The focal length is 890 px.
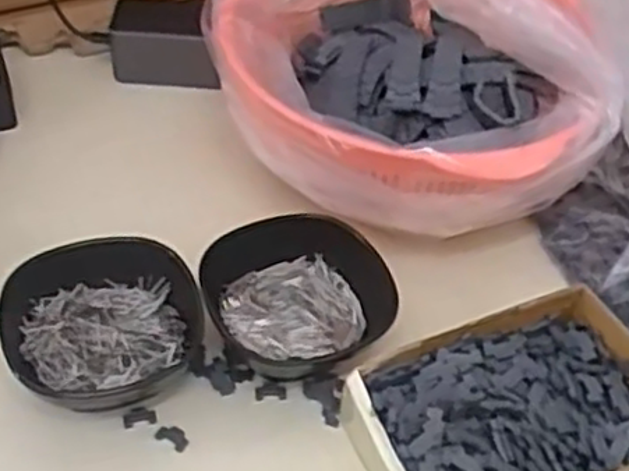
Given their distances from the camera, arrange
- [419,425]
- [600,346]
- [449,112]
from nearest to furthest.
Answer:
[419,425]
[600,346]
[449,112]

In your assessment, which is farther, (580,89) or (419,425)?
(580,89)

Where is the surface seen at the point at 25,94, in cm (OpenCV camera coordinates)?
(-23.0, -11.3, 70.8)

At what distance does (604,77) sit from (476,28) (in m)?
0.101

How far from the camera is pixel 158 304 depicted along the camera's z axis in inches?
20.70

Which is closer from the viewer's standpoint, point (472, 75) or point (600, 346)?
point (600, 346)

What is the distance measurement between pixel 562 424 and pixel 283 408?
0.507ft

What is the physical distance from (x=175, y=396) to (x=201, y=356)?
30 millimetres

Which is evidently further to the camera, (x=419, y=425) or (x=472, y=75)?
(x=472, y=75)

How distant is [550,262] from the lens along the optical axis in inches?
23.80

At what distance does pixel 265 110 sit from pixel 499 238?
19.8 cm

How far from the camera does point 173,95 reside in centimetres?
70.7

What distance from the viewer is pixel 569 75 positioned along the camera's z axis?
56.9 cm

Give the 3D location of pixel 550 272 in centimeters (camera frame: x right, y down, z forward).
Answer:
(15.8, 2.5, 60.1)

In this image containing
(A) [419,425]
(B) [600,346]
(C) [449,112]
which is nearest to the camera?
(A) [419,425]

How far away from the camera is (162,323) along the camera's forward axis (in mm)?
512

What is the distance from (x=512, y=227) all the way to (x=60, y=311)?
0.306 meters

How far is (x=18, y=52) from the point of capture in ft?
2.334

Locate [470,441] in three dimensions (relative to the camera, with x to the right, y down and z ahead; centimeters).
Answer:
(8.3, 10.9, 47.3)

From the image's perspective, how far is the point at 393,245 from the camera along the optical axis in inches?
23.08

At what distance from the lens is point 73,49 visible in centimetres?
72.8

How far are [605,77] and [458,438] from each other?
0.239 metres

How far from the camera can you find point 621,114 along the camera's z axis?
0.544 metres
